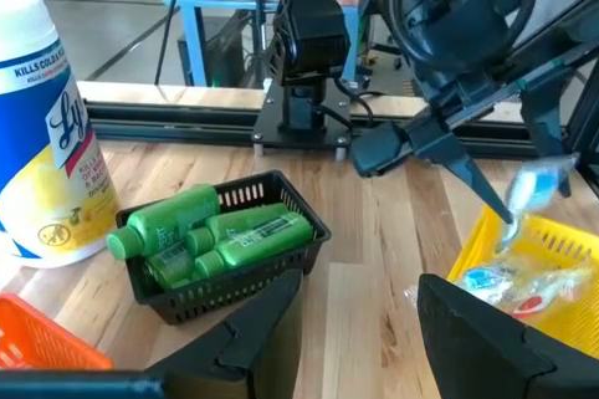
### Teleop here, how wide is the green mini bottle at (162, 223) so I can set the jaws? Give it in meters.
Approximately 0.034 m.

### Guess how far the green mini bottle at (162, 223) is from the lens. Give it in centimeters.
Approximately 31.4 cm.

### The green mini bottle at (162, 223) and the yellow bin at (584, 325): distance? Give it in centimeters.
Approximately 33.9 cm.

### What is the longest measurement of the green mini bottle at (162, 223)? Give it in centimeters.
Approximately 9.6 cm.

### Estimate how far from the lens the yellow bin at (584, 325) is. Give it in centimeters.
Approximately 31.1 cm.

